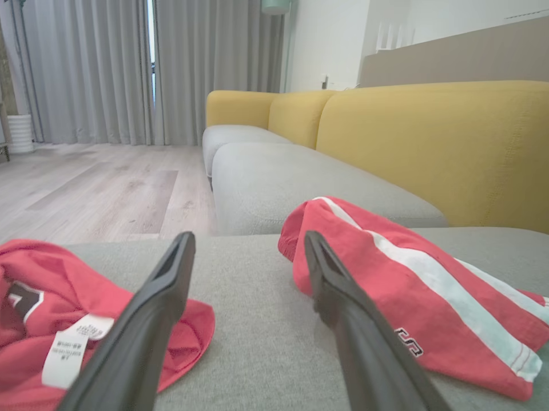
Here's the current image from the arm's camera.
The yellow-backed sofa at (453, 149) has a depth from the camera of 0.8 m.
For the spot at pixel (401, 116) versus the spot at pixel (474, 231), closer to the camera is the spot at pixel (474, 231).
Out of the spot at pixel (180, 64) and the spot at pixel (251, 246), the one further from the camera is the spot at pixel (180, 64).
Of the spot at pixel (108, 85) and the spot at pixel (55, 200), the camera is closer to the spot at pixel (55, 200).
